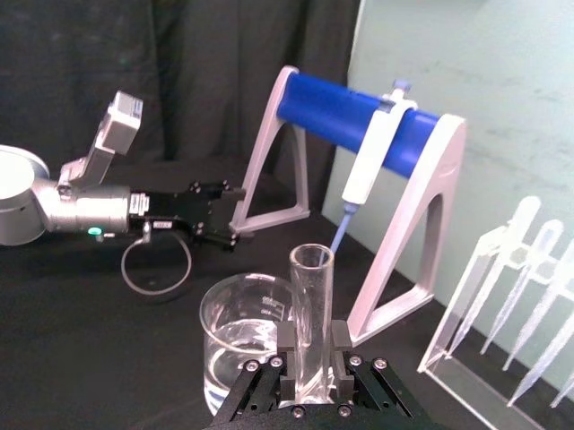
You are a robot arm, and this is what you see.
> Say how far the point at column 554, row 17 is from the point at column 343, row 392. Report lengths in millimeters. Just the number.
727
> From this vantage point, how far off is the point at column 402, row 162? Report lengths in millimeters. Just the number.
384
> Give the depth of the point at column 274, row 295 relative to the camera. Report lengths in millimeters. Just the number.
348
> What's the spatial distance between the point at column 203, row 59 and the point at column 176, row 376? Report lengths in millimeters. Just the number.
671
